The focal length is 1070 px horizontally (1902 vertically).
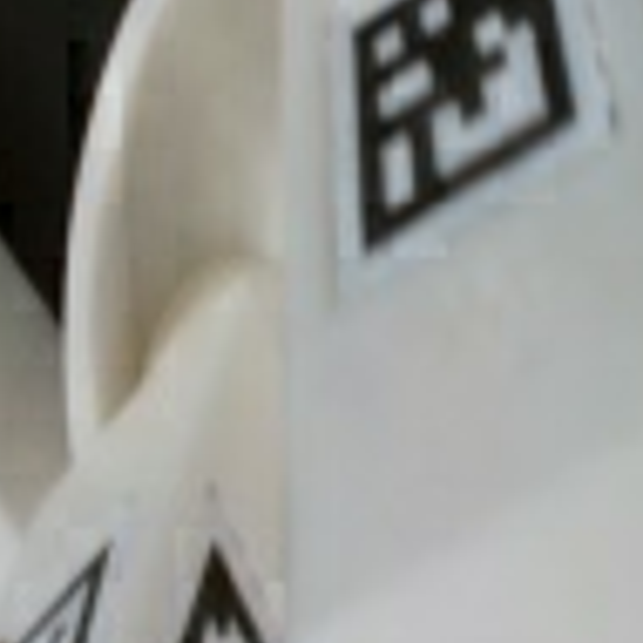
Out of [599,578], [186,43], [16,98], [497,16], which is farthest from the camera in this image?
[16,98]

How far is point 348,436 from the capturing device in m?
0.083

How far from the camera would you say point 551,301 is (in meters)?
0.080

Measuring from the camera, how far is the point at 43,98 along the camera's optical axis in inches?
6.67

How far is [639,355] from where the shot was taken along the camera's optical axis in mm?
73

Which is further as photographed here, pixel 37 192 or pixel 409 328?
pixel 37 192

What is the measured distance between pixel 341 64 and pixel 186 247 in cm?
5.6

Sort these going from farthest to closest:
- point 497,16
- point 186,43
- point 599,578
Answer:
point 186,43, point 497,16, point 599,578

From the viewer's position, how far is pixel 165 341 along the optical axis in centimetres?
15.3

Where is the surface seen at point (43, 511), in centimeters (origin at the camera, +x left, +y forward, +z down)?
(3.8, 15.3, 1.5)

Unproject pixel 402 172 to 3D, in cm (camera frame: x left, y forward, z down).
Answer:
(-0.7, 9.4, -0.7)

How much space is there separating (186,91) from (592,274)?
0.081 meters

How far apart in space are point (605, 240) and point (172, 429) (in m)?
0.066

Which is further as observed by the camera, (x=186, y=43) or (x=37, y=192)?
(x=37, y=192)

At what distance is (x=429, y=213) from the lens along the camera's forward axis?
0.090 meters

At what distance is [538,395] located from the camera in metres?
0.076

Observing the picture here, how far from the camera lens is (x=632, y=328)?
0.244ft

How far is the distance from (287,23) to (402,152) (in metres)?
0.022

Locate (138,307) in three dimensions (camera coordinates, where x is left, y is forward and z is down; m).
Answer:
(0.026, 0.154, -0.001)

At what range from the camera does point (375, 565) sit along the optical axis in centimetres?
7.6

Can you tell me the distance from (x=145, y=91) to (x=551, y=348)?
0.253 ft

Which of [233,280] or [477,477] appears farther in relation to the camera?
[233,280]
